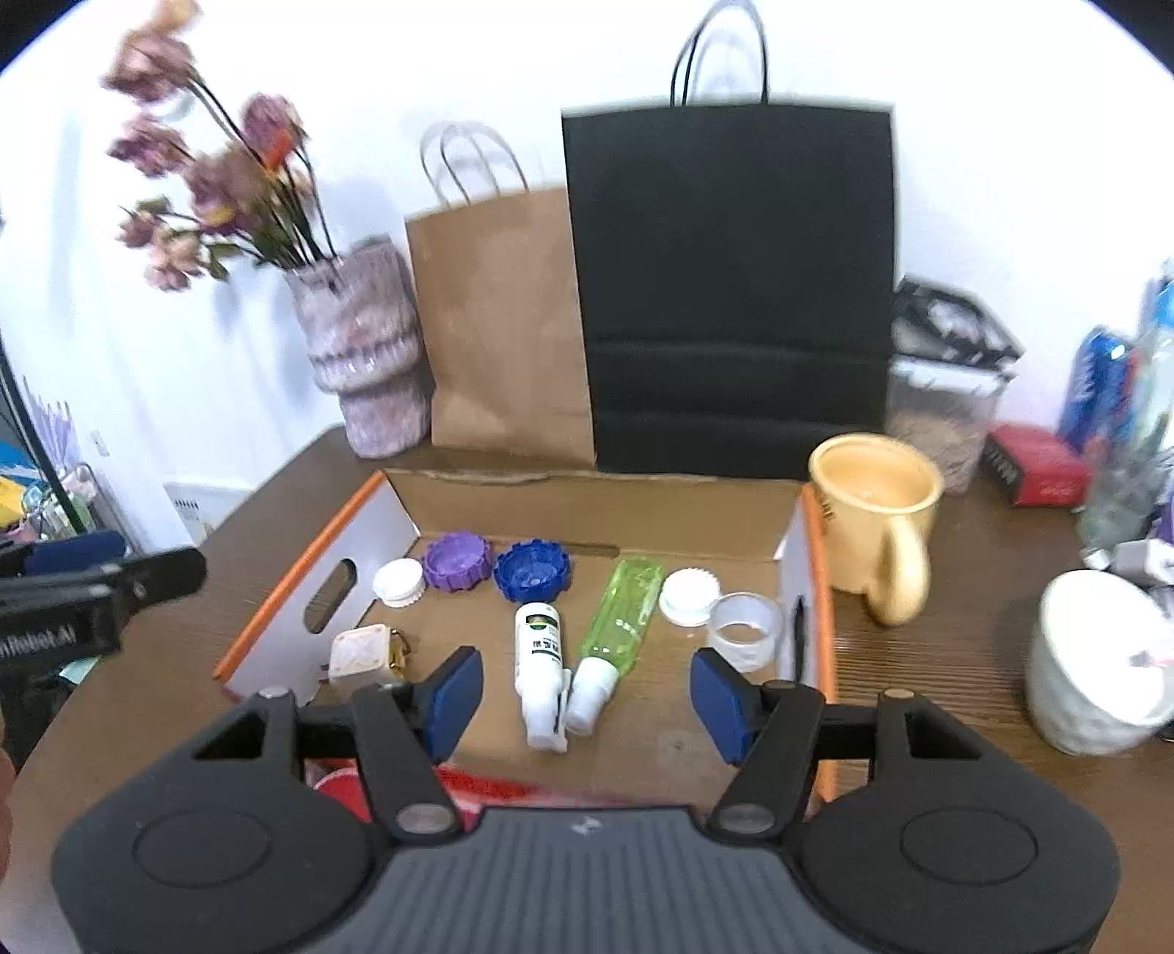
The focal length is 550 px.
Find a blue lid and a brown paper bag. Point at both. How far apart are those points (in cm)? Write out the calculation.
Blue lid: pixel (532, 571), depth: about 38.7 cm
Brown paper bag: pixel (495, 263), depth: about 47.3 cm
Gap across the image: about 28.8 cm
Depth gap = 47.3 - 38.7 = 8.6 cm
Straight-line distance = sqrt(gap across the image^2 + depth gap^2) = sqrt(28.8^2 + 8.6^2) = 30.1 cm
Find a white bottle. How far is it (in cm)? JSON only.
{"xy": [540, 677], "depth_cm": 30.1}
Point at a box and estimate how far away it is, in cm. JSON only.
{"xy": [752, 531], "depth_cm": 37.9}
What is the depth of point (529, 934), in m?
0.039
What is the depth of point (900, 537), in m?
0.296
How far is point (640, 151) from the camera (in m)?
0.336
